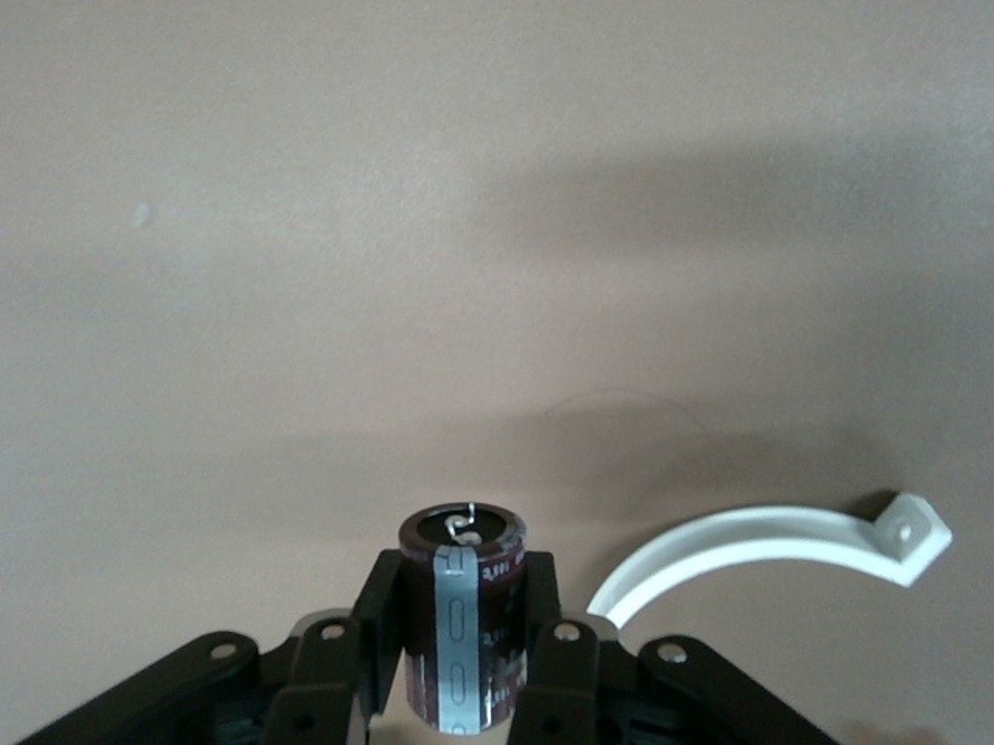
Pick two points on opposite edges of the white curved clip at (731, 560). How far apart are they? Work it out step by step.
Actual span ≈ 12.2 cm
Edge pixels: (607, 578), (949, 529)
Span in the image = sqrt((949 - 607)^2 + (578 - 529)^2) = 345 px
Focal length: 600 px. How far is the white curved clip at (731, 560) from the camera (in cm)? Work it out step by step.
Distance from the camera = focal length * actual span / span in the image = 600 * 12.2 / 345 = 21.2 cm
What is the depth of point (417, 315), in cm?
23.1
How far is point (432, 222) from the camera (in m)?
0.22
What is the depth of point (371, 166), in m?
0.22
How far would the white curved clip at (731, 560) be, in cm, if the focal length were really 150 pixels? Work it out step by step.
Distance from the camera = focal length * actual span / span in the image = 150 * 12.2 / 345 = 5.3 cm
